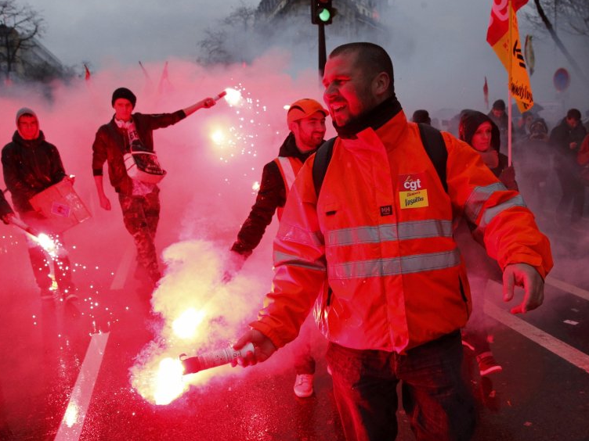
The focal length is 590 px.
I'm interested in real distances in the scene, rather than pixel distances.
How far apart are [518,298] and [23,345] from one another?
4932mm

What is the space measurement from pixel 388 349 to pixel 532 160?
40.1 ft

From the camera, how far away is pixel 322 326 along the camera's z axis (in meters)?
2.46

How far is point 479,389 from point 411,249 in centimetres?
214

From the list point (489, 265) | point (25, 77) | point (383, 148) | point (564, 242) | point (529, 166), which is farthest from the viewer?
point (25, 77)

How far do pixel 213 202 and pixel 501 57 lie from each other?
7977 mm

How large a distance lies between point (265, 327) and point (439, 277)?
27.3 inches

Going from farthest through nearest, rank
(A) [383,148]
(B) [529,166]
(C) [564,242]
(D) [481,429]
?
(B) [529,166] → (C) [564,242] → (D) [481,429] → (A) [383,148]

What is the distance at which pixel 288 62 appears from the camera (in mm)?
14393

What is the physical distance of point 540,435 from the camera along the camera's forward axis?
10.7 feet

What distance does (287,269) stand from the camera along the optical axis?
7.80 feet

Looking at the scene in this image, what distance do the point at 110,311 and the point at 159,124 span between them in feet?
7.81

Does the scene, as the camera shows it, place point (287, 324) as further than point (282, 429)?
No

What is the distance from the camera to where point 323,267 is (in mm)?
2401

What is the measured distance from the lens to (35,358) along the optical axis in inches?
206

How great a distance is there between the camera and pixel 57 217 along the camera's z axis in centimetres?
689

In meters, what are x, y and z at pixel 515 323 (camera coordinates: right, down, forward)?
(2.01, 0.94, 5.21)

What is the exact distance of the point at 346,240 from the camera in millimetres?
2243

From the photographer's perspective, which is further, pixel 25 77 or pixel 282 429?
pixel 25 77

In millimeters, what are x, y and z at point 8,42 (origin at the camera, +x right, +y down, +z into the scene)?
(-14253, -8898, 30320)

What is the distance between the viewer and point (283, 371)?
4.49 metres

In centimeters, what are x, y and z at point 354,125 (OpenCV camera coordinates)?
(23, -36, 224)

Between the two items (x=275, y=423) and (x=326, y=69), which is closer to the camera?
(x=326, y=69)
